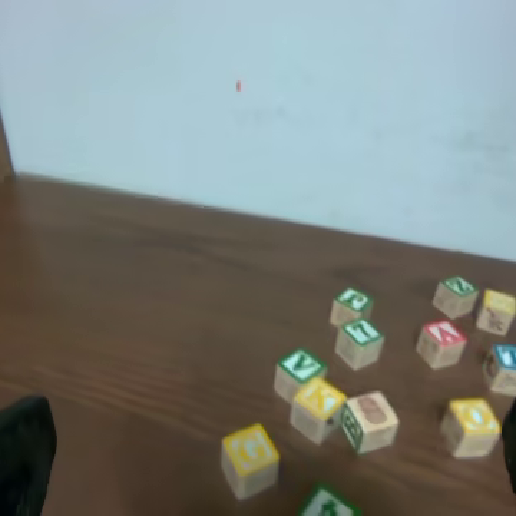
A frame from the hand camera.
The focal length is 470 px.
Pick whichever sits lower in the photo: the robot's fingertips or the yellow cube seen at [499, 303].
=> The robot's fingertips.
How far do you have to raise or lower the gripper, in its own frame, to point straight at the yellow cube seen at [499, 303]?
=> Down: 175 mm.
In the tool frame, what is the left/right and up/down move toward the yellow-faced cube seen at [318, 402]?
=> Right: 32 mm / down: 175 mm.
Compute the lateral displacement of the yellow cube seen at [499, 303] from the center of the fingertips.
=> Right: 226 mm.
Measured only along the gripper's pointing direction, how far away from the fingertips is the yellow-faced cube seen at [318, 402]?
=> Approximately 192 mm.
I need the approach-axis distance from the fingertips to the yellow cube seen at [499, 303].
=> Approximately 332 mm.
